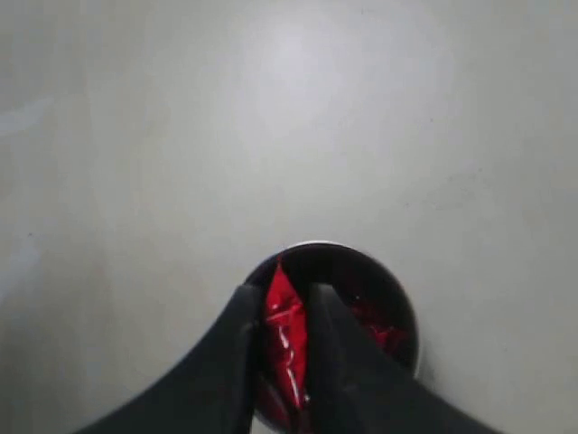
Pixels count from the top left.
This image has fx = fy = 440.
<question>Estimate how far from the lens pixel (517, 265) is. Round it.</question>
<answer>9 in.</answer>
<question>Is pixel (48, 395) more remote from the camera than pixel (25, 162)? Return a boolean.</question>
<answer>False</answer>
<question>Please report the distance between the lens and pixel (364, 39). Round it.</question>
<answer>11 in.</answer>
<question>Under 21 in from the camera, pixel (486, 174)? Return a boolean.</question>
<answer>True</answer>
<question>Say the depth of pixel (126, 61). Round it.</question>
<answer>13 in.</answer>
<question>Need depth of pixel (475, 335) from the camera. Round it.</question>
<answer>8 in.</answer>
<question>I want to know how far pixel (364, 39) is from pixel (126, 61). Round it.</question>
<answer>7 in.</answer>
